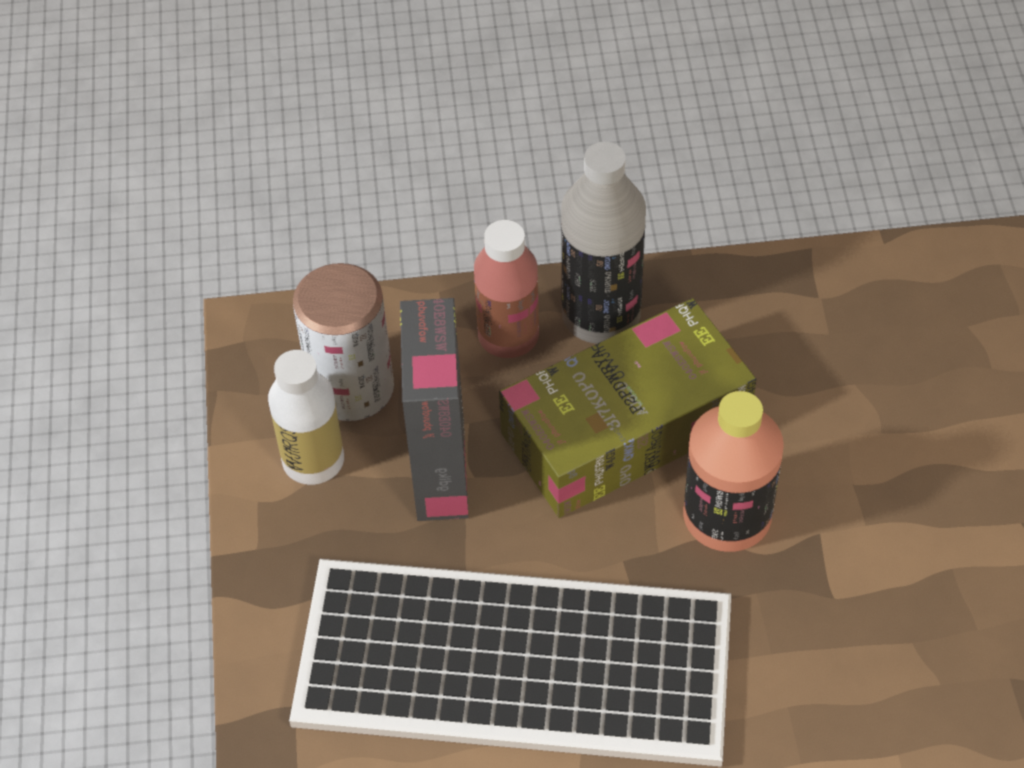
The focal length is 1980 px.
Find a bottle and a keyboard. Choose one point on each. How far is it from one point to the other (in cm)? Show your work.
Bottle: at (602, 247), depth ≈ 147.0 cm
Keyboard: at (515, 662), depth ≈ 139.4 cm
Difference across the image ≈ 30.5 cm
Depth difference = 147.0 − 139.4 = 7.6 cm
Distance = √(difference across the image² + depth difference²) = √(30.5² + 7.6²) = 31.4 cm
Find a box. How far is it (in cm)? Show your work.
Location: (433, 408)
Opposite edges: (404, 411), (462, 407)
Apparent size = √((462 − 404)² + (411 − 407)²) = 58 px
Actual size ≈ 4.0 cm
Depth = focal length × actual size ÷ apparent size = 1980 × 4.0 ÷ 58 = 136.6 cm
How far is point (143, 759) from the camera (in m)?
2.400
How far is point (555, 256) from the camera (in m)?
2.827
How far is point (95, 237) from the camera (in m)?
2.866
